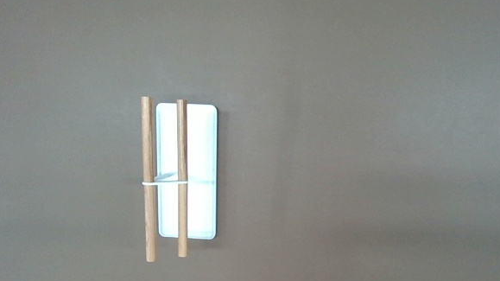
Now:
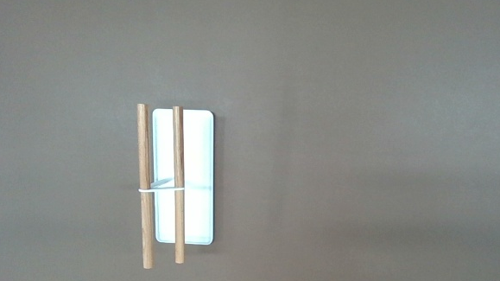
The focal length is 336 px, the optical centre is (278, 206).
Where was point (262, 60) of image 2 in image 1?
[266, 55]
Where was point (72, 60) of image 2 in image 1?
[77, 55]
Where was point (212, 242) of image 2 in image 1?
[214, 237]
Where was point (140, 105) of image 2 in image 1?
[144, 98]
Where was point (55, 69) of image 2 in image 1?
[60, 63]
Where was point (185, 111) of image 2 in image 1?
[188, 105]
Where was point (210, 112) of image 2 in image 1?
[213, 107]
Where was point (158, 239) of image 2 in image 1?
[161, 233]
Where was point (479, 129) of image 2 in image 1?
[483, 125]
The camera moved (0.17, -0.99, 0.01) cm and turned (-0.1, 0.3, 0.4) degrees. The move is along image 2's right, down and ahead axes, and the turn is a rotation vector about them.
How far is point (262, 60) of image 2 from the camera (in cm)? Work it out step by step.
Match in image 1: (266, 55)
Lens distortion: small
With the camera's turn undone = (266, 55) rotated by (0.1, -0.3, -0.4) degrees = (263, 54)
Parallax in y = 54 - 60 = -6 px, too small to triangulate
Depth ≈ 56.1 cm
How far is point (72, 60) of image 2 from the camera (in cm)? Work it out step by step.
Match in image 1: (77, 55)
Lens distortion: small
With the camera's turn undone = (77, 55) rotated by (0.1, -0.3, -0.4) degrees = (73, 55)
Parallax in y = 55 - 60 = -5 px, too small to triangulate
Depth ≈ 57.0 cm
